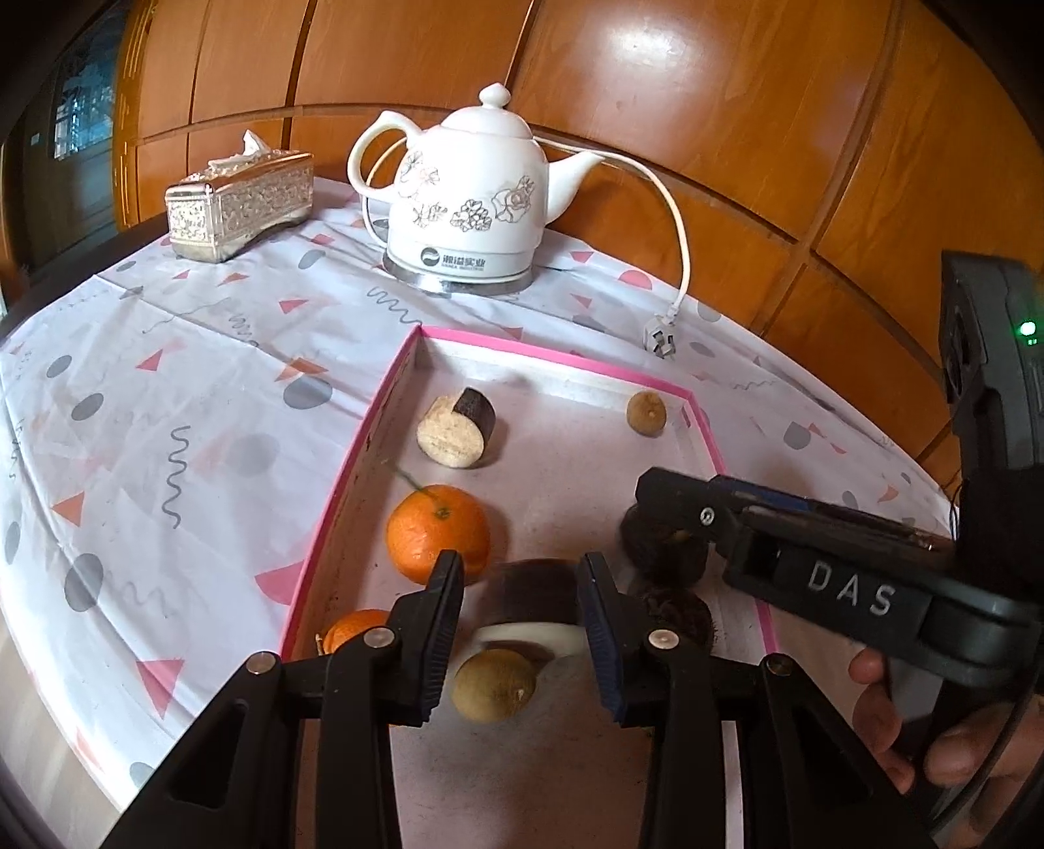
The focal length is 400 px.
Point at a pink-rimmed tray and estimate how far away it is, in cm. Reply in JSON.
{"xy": [344, 486], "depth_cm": 14.7}
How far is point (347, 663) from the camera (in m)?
0.067
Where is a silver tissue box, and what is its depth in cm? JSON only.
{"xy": [237, 200], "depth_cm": 27.9}
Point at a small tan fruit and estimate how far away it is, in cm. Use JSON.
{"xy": [646, 411], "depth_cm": 24.0}
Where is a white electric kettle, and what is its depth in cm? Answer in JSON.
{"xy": [476, 202], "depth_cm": 27.2}
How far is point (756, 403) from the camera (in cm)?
33.0
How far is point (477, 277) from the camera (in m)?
0.328
